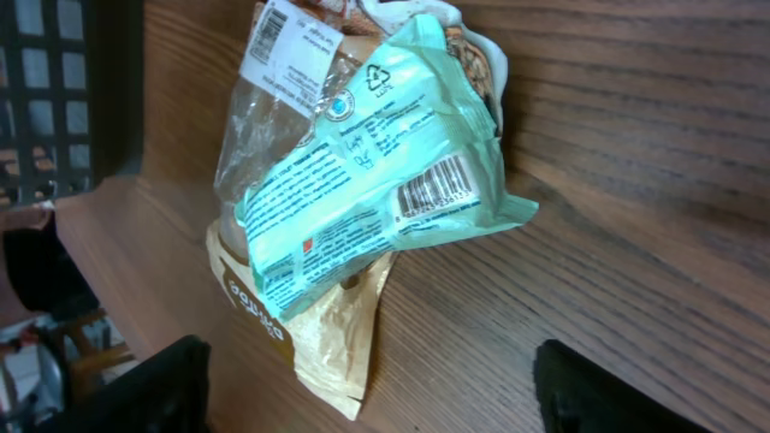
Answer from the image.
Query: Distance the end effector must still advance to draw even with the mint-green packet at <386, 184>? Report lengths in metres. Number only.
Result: 0.061
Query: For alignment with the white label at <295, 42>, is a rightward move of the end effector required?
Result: nope
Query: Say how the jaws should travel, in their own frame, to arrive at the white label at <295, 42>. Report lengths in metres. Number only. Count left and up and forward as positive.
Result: +0.038, +0.069, +0.110
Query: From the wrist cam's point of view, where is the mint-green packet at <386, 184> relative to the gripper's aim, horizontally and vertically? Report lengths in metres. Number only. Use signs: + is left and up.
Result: -0.002, +0.022
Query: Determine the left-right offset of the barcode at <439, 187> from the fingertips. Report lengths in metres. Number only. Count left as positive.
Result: -0.019
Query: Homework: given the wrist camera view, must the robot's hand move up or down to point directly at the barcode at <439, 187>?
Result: up
